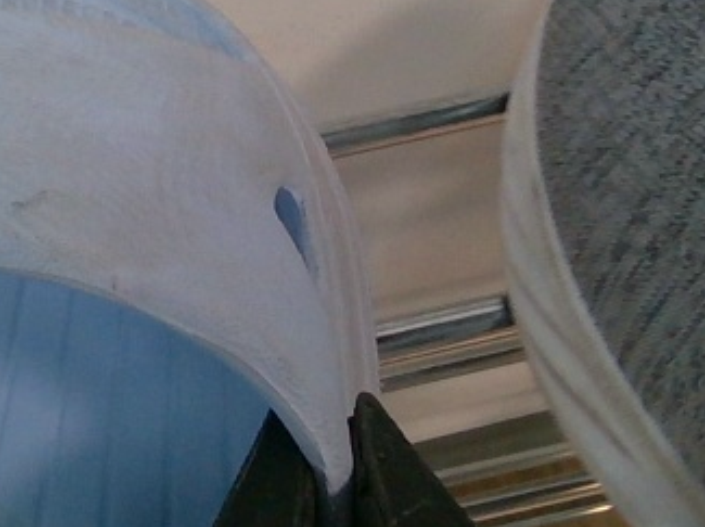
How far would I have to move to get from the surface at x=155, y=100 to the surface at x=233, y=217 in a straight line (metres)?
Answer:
0.020 metres or so.
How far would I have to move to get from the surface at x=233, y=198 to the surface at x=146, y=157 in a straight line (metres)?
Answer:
0.011 metres or so.
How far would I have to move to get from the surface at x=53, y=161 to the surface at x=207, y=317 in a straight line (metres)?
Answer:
0.022 metres or so.
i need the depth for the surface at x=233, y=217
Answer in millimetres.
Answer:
Somewhere near 92 millimetres.
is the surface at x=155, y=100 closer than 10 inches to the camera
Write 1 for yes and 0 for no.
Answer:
1
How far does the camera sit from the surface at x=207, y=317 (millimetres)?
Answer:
Estimated at 77 millimetres.
